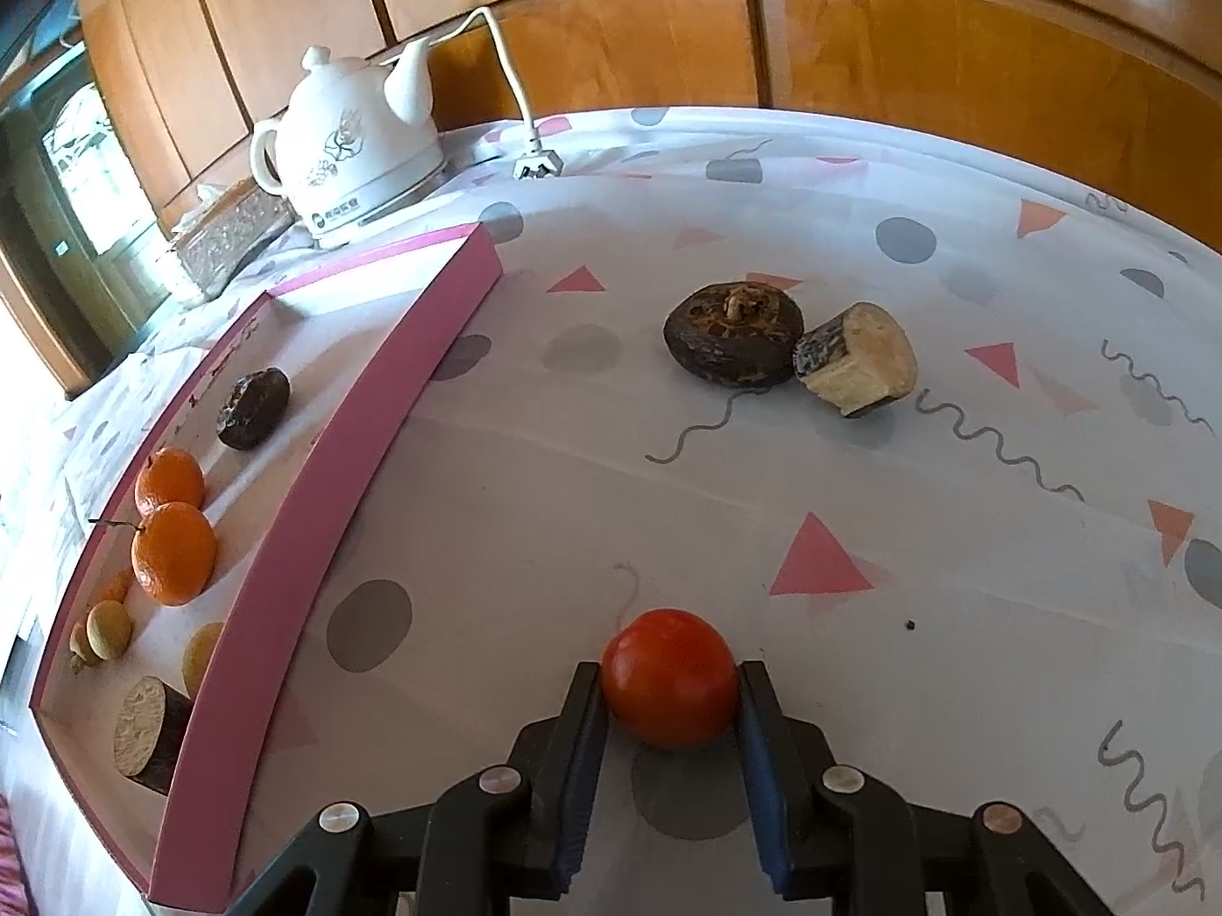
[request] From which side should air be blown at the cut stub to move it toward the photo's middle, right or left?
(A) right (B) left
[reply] (A) right
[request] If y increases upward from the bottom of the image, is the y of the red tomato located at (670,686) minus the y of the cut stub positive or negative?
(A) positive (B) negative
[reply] (B) negative
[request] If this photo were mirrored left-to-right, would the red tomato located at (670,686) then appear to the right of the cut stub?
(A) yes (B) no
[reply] (A) yes
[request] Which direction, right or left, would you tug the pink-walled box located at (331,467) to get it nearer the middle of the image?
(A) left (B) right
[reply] (B) right
